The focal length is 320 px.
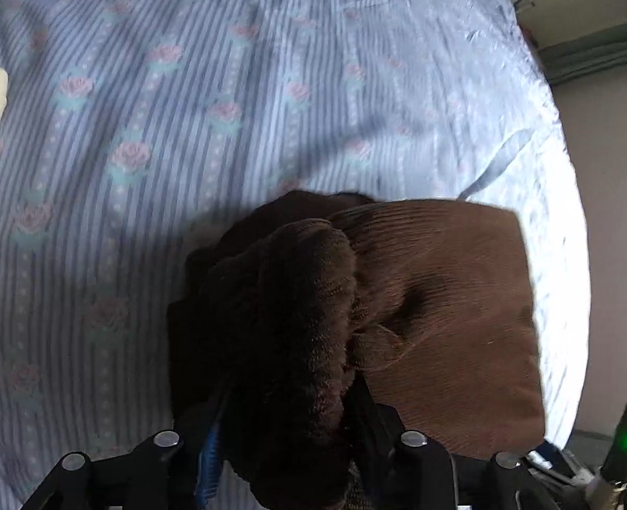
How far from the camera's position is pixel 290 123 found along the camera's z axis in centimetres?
22.0

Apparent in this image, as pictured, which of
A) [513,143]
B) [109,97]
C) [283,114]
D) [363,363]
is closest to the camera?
[363,363]

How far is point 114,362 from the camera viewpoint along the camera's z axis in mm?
142

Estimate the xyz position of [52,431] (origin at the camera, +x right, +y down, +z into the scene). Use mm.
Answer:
(-144, 92, 114)

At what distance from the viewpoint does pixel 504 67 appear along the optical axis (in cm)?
55.7

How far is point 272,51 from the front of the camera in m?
0.219

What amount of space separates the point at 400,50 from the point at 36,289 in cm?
39.8

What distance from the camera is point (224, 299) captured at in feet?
0.374

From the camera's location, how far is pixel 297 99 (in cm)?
22.8

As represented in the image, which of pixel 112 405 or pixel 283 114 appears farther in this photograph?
pixel 283 114

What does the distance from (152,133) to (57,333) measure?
0.127 metres

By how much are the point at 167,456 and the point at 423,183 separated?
0.963ft

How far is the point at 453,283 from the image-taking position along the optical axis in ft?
0.442

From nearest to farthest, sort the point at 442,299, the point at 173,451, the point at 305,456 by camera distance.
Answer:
the point at 173,451, the point at 305,456, the point at 442,299

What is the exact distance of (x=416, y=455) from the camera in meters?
0.060

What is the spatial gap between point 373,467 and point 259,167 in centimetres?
18.2

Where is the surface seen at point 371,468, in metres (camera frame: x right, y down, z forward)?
(0.016, 0.051, 0.066)

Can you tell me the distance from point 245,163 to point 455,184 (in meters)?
0.232

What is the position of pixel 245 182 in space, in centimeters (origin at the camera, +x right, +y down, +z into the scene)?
(-4.2, -4.6, 19.7)

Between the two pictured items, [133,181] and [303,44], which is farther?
[303,44]

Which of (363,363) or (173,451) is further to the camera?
(363,363)

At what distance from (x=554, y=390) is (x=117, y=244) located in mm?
755

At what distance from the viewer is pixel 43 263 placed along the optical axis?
0.128 metres
